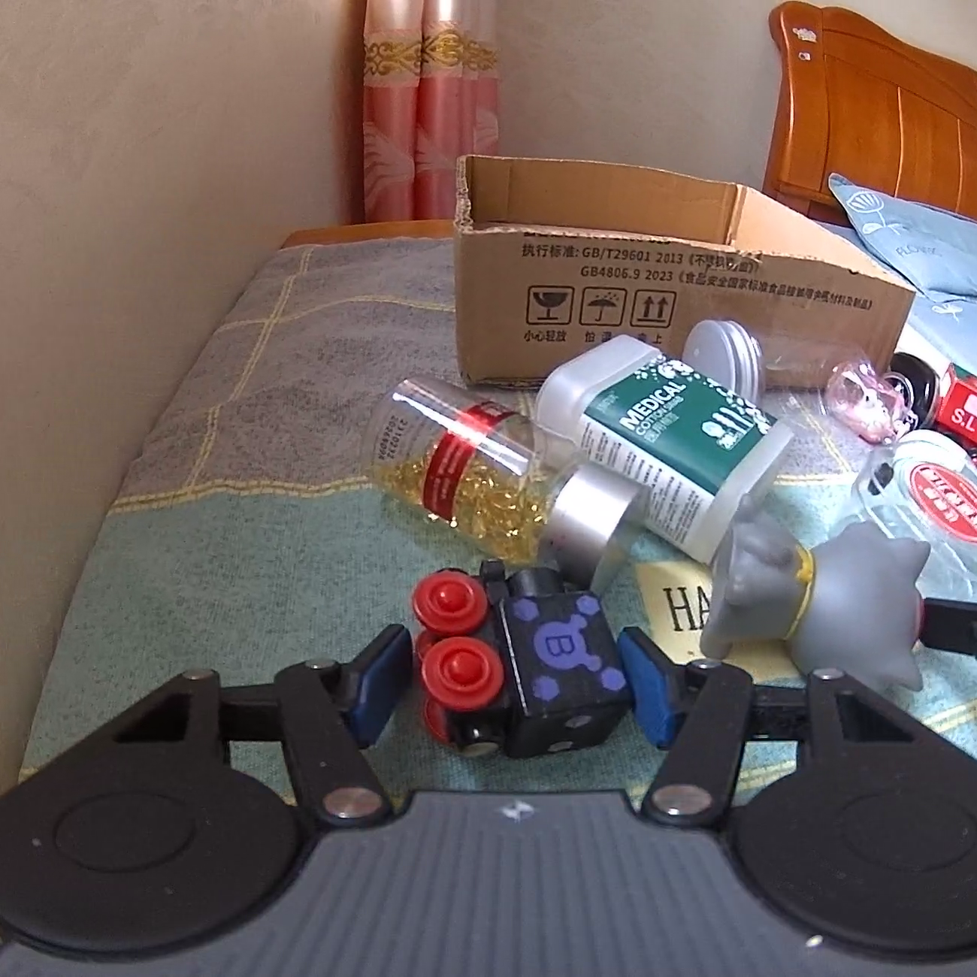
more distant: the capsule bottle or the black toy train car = The capsule bottle
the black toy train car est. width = 5 cm
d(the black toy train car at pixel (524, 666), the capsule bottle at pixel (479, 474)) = 6 cm
